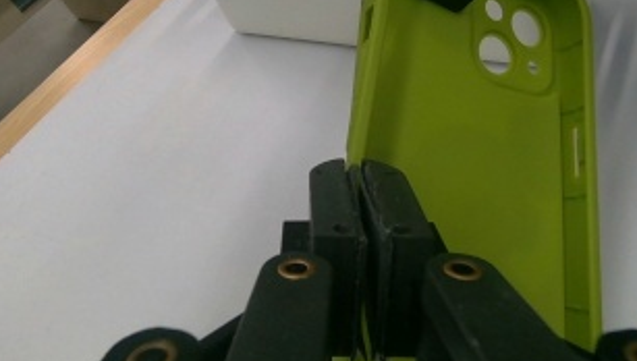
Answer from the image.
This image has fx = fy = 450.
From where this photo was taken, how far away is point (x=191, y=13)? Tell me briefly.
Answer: Measured from the camera, point (x=191, y=13) is 16.9in away.
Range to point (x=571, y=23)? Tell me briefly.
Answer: From where the picture was taken, point (x=571, y=23) is about 6.4in away.
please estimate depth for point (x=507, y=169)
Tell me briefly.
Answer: Point (x=507, y=169) appears at a camera distance of 5.9in.
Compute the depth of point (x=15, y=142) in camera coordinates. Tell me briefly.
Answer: From the viewpoint of this photo, point (x=15, y=142) is 16.6in away.
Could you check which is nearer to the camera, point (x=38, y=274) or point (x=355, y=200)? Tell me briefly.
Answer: In the comparison between point (x=38, y=274) and point (x=355, y=200), the closer to the camera is point (x=355, y=200).
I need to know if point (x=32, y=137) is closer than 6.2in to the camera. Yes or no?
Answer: no
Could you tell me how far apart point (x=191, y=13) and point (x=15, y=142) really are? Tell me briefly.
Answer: In the real scene, point (x=191, y=13) and point (x=15, y=142) are separated by 8.2in, point to point.
